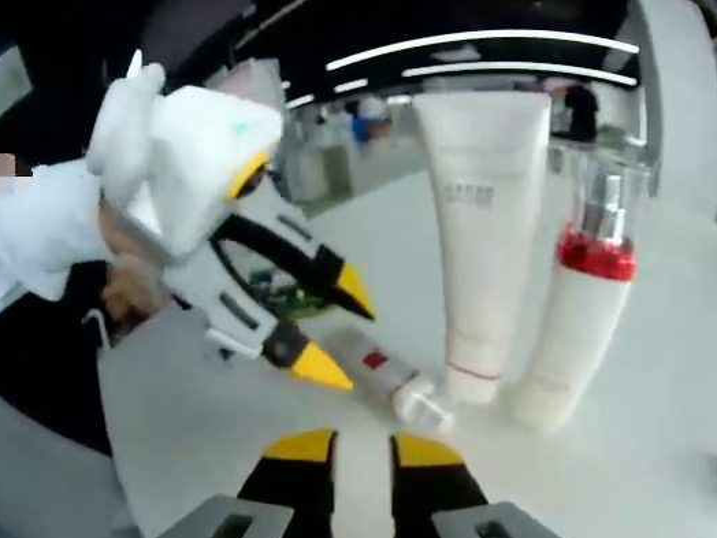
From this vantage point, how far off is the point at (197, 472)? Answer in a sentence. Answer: The camera's distance to the point at (197, 472) comes out to 149 mm.
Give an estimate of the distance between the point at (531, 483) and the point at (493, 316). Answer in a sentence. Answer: The 3D distance between the point at (531, 483) and the point at (493, 316) comes to 106 mm.
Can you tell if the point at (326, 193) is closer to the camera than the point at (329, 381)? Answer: Nope
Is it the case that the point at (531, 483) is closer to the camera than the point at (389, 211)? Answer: Yep
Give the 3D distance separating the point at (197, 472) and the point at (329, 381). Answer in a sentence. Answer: Measured point to point, the point at (197, 472) and the point at (329, 381) are 131 mm apart.
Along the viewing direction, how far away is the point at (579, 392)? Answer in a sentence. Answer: Relative to the camera, the point at (579, 392) sits at a depth of 114 mm.
